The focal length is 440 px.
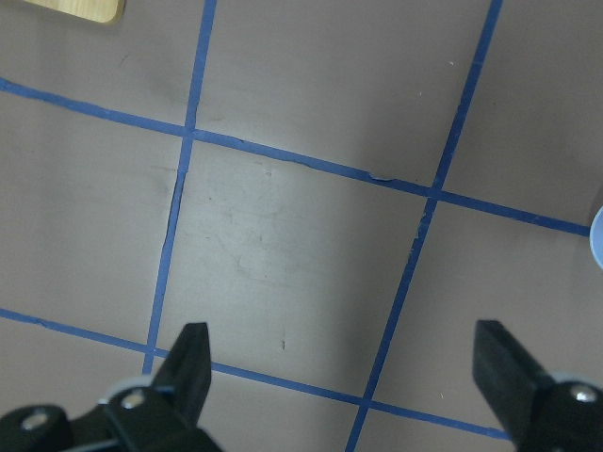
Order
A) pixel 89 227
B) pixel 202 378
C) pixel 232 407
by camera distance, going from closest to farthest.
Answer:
1. pixel 202 378
2. pixel 89 227
3. pixel 232 407

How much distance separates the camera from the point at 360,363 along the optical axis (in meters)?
0.466

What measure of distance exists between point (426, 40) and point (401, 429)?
400mm

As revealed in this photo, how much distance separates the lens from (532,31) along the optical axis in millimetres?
379

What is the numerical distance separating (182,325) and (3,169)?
23.4 cm

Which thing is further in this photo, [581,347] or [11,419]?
[581,347]

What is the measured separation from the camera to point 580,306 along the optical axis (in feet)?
1.442

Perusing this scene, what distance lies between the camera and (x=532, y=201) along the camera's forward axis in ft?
1.363

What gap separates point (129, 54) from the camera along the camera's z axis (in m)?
0.399

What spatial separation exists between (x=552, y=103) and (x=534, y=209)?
0.098 m

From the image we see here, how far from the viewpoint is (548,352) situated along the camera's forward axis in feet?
1.488

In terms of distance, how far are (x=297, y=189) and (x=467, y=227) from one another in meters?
0.168

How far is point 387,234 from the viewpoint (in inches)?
16.92

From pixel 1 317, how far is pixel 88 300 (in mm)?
102

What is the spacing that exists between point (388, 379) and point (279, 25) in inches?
14.47

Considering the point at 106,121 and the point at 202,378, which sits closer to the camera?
the point at 202,378

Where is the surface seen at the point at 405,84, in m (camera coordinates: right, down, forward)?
(0.086, -0.126, 0.395)

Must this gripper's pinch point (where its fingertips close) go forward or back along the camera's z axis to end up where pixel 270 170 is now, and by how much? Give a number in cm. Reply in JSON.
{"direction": "forward", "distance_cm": 26.0}

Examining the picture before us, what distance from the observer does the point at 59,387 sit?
491mm

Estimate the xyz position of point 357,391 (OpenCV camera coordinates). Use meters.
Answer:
(0.052, 0.180, 0.475)

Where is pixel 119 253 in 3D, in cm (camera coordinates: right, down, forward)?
(-19.3, 3.0, 44.8)

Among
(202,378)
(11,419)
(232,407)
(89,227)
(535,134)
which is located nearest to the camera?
(11,419)

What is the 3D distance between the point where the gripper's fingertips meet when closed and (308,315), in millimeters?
301

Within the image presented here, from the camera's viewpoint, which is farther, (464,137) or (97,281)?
(97,281)

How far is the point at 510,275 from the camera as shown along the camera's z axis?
434 millimetres

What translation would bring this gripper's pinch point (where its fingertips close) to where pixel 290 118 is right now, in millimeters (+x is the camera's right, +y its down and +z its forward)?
(-28, -137, 247)

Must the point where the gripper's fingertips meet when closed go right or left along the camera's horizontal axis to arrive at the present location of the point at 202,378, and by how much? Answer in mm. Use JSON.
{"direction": "left", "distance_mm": 44}
